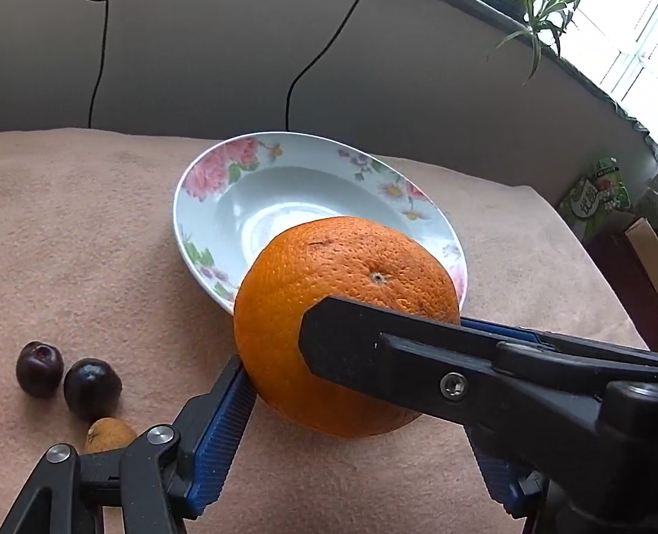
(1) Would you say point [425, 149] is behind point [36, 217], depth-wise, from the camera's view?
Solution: yes
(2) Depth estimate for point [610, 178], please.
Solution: 65 centimeters
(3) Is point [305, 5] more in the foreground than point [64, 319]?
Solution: no
